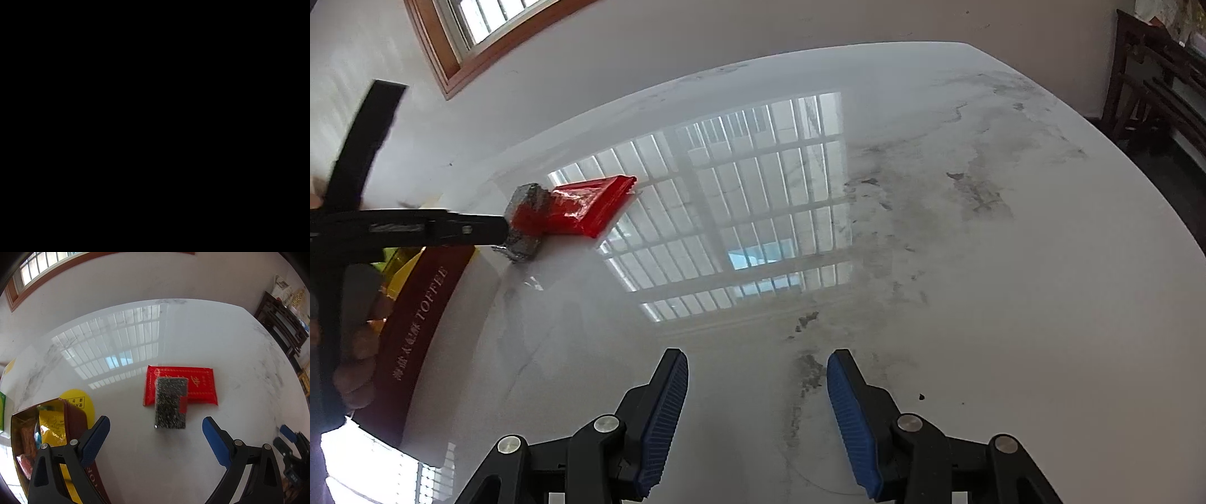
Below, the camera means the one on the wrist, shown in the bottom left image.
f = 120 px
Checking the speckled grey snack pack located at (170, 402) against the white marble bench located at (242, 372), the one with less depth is the speckled grey snack pack.
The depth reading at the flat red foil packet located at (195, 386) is 159 millimetres.
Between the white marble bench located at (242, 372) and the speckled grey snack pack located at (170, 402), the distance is 176 millimetres.
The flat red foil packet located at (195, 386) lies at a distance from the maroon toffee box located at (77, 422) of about 162 millimetres.
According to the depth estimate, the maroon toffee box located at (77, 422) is 118 millimetres from the camera.
